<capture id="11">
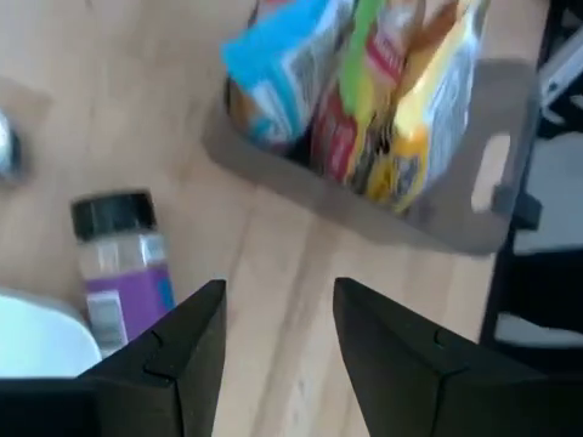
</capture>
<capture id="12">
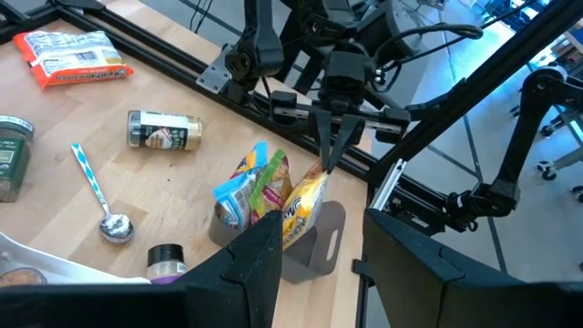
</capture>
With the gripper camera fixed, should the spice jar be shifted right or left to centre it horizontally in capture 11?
right
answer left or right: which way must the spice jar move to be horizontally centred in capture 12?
right
